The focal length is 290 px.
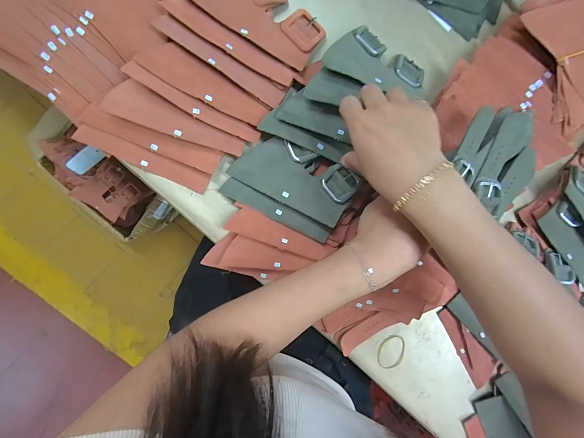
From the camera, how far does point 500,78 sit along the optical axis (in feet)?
1.22

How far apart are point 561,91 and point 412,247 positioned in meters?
0.31

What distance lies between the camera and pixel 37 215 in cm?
100.8

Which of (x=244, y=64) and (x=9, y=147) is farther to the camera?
(x=9, y=147)

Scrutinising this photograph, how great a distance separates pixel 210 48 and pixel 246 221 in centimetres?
20.4

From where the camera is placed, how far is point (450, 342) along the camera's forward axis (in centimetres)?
44.3

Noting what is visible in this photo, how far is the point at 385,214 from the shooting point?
0.29 m

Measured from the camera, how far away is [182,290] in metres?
0.56

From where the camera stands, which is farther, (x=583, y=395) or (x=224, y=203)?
(x=224, y=203)

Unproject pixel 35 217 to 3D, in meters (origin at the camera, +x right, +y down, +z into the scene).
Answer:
(-0.896, -0.004, 1.020)

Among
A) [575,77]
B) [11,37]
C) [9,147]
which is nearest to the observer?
[11,37]

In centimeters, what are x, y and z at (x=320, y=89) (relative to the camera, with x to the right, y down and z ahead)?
(3.2, -14.9, 33.6)

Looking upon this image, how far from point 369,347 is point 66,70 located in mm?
522

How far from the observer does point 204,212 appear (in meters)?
0.39

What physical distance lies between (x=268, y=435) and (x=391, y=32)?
0.46 metres

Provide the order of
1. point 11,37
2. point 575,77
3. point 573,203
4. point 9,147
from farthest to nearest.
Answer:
point 9,147 → point 573,203 → point 575,77 → point 11,37

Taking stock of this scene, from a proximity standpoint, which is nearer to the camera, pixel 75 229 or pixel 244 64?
pixel 244 64

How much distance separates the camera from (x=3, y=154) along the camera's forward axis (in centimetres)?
99.0

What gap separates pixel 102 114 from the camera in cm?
33.1

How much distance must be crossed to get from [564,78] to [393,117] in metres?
0.28

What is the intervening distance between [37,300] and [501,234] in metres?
1.38

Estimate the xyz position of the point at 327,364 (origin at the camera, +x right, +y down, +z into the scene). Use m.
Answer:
(0.050, 0.207, 0.416)

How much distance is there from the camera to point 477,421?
0.46 metres
